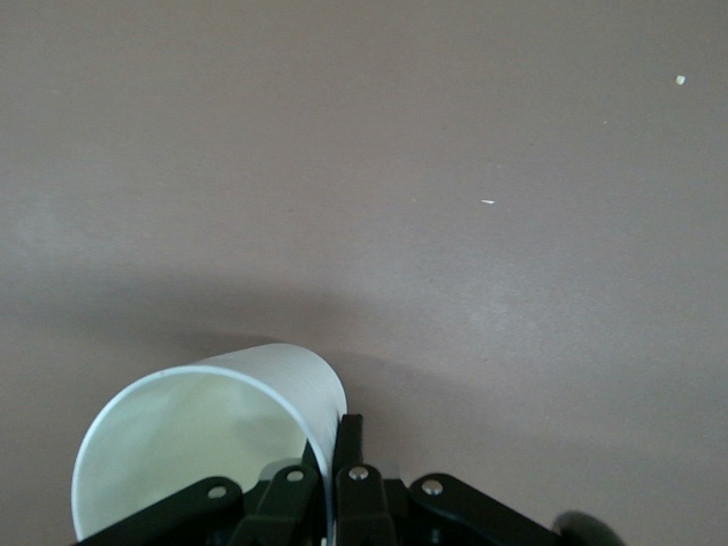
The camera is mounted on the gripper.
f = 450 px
### How far does the spot at pixel column 351, row 320 lie from the point of view of this shot (centimeters)?
23.0 centimetres

### In this photo, does the spot at pixel column 629, row 39 lie less than 60 centimetres from the point the shot was taken from? Reply YES or NO.
YES

### Report the point-to-point distance between the spot at pixel column 15, row 263 and the spot at pixel column 527, row 514. (in centimeters)
29.4 centimetres

### What's the depth of the spot at pixel column 419, row 122 in this frame (centimeters)?
23.8 centimetres

### What distance is the spot at pixel column 259, row 60 from the camera at (centimeters)?
24.1 centimetres

### Less than 50 centimetres between the lens and the spot at pixel column 15, row 263? Reply YES or NO.
YES

### Report the depth value at the spot at pixel column 527, row 514. (in centimeters)
22.2 centimetres

